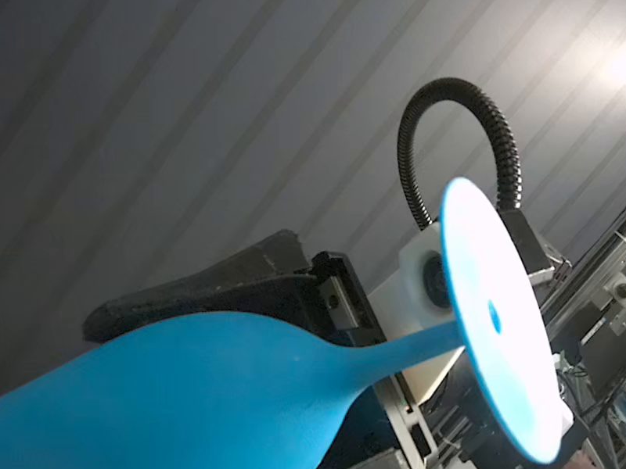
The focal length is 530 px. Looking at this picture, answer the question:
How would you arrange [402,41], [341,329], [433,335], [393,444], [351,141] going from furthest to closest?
1. [351,141]
2. [402,41]
3. [341,329]
4. [393,444]
5. [433,335]

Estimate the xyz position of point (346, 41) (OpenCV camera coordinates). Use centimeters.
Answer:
(4.3, -20.1, 61.8)

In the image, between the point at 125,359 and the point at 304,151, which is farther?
the point at 304,151

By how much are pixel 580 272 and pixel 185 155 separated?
1.866 ft

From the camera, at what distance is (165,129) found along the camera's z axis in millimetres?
646

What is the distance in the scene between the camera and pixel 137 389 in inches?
6.46

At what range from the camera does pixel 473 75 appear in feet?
2.093

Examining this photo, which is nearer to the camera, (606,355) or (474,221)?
(474,221)

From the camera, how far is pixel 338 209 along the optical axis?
69.2 centimetres

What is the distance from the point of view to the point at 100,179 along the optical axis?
662 mm

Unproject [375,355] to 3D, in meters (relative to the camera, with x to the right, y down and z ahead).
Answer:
(0.019, 0.033, 0.155)

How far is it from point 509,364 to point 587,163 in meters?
0.673

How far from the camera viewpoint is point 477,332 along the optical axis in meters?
0.121

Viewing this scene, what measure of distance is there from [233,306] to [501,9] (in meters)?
0.548

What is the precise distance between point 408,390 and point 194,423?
3.98 inches

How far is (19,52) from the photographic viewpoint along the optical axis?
0.613m

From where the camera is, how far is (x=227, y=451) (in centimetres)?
15.6

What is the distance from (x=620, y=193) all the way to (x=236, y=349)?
2.424ft

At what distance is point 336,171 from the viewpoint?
2.211 ft

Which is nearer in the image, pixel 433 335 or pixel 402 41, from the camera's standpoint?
pixel 433 335

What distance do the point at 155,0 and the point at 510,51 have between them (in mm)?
386

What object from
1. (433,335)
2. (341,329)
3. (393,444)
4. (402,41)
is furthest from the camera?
(402,41)

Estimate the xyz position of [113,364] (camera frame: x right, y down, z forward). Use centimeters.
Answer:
(-5.3, 3.5, 17.2)
